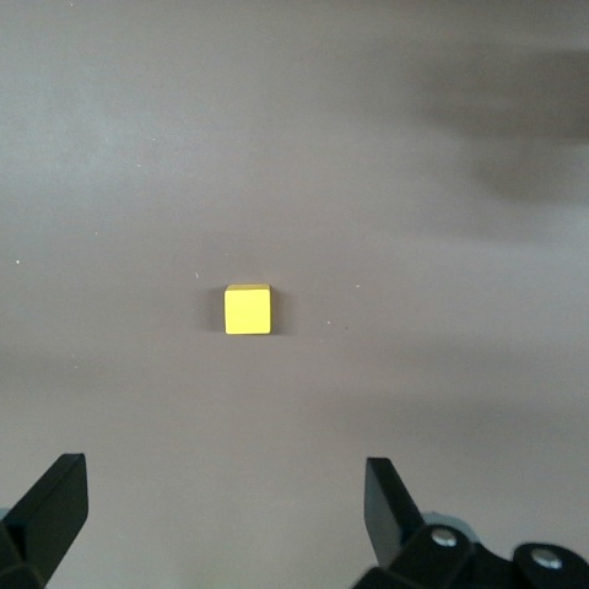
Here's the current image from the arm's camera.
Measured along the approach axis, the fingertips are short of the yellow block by 0.363 m.
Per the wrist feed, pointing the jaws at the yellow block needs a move up.
